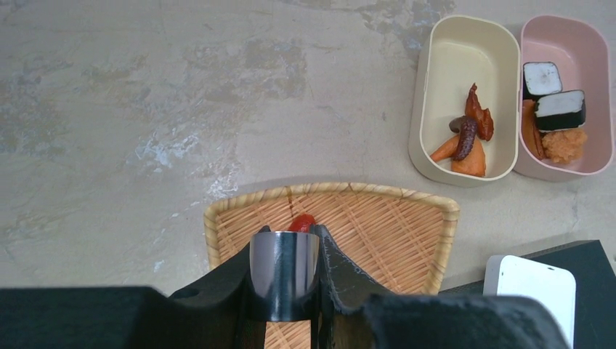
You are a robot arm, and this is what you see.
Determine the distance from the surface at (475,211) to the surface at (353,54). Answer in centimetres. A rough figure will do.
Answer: About 23 cm.
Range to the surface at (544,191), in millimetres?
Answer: About 348 mm.
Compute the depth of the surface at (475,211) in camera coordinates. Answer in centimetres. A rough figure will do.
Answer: About 34 cm.
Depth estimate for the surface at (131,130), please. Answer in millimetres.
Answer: About 340 mm.
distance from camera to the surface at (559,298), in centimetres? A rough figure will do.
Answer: About 27 cm.
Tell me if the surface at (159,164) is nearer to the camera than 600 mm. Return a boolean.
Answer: True
